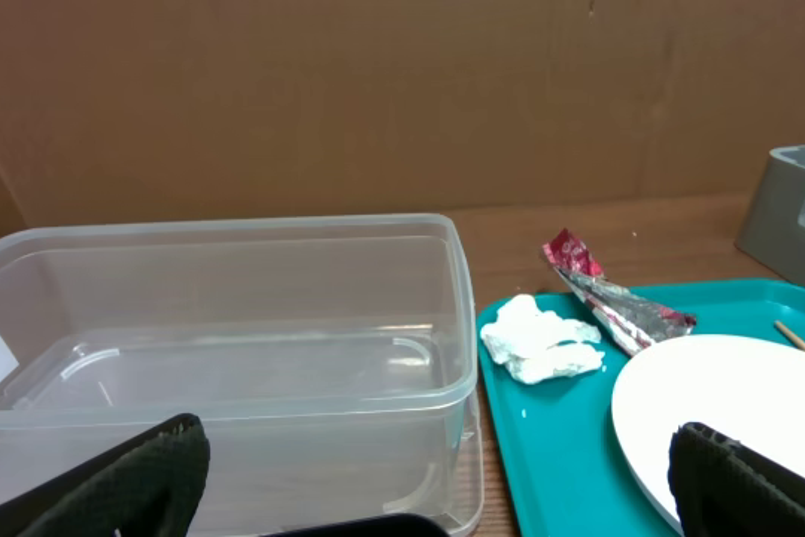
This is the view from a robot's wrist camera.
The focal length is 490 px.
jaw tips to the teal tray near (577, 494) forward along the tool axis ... 4.5 in
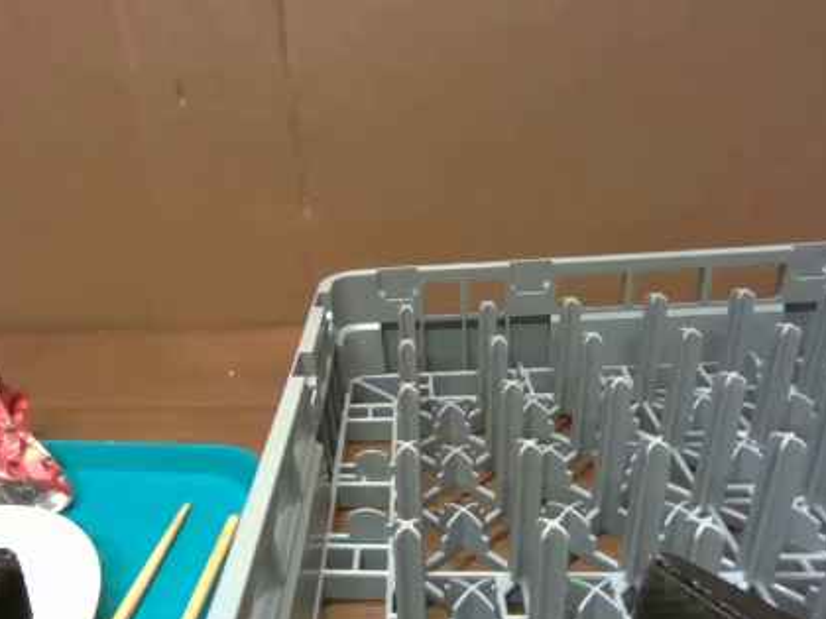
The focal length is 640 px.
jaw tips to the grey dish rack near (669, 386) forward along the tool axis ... 10.6 in
